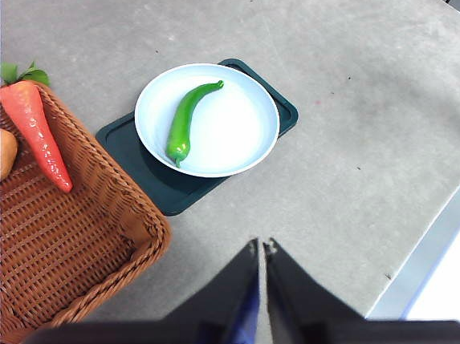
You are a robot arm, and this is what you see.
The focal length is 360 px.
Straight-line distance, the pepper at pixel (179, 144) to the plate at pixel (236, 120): 4.2 inches.
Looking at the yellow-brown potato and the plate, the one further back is the plate.
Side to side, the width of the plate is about 8.0 inches.
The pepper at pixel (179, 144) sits 19.1 inches from the camera.
